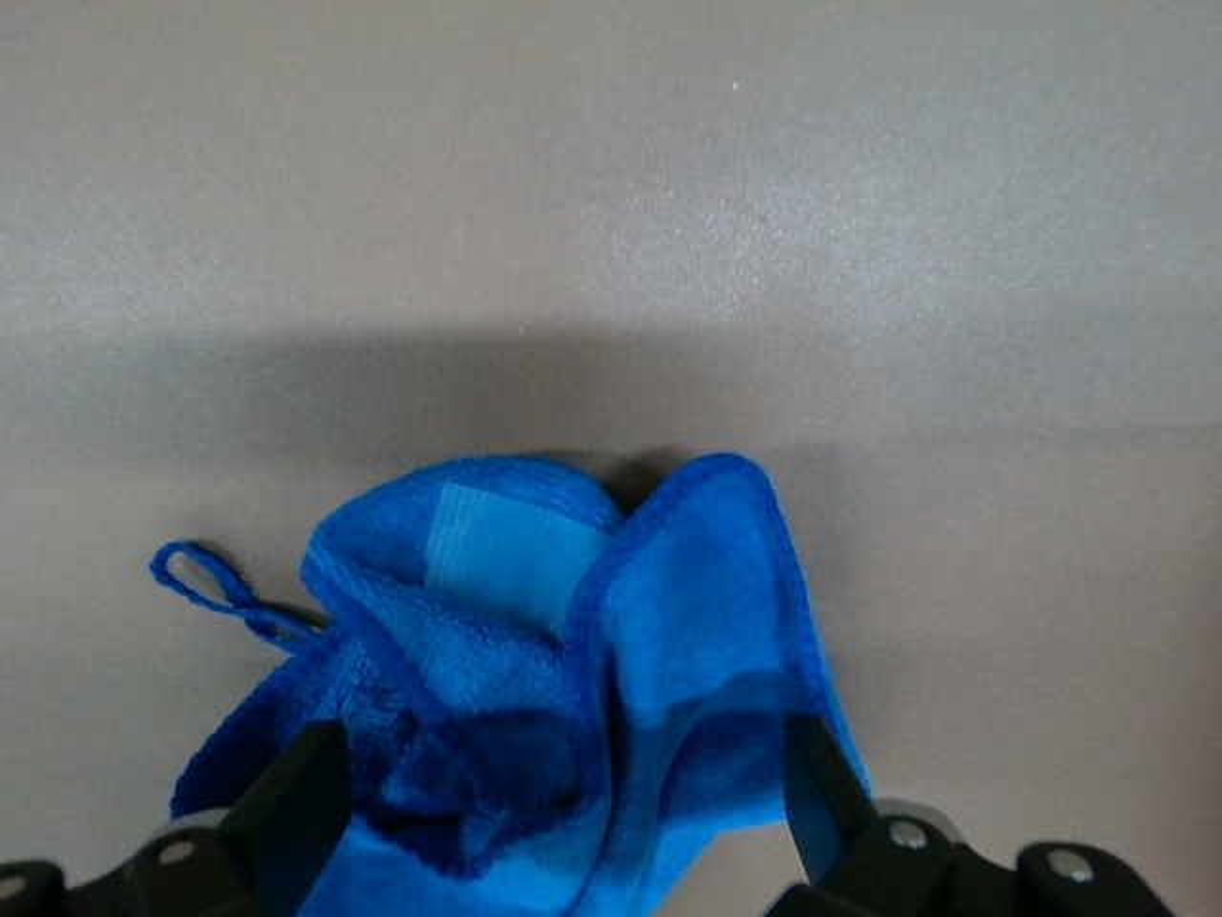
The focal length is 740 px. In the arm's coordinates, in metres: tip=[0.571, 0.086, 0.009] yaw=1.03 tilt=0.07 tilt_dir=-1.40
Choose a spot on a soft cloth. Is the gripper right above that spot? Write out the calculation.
Soft cloth: at (554, 667)
Where the gripper would land: (566, 730)
Gap right in the image ≈ 0.001 m
Gap up in the image ≈ 0.024 m
Image right, in the arm's axes = (cos(yaw), sin(yaw)) = (cos(1.03), sin(1.03)) = (0.515, 0.857)
Image up, in the arm's axes = (-sin(yaw), cos(yaw)) = (-0.857, 0.515)
Move = gap right × image right + gap up × image up = 0.001 × (0.515, 0.857) + 0.024 × (-0.857, 0.515) = (-0.020, 0.013) m
New position = tip + move = (0.571, 0.086) + (-0.020, 0.013) = (0.551, 0.099) m
Length of the move = √((-0.020)² + 0.013²) = 0.024 m
Lined up (within 0.02 m)? 0.024 ≥ 0.02, so no
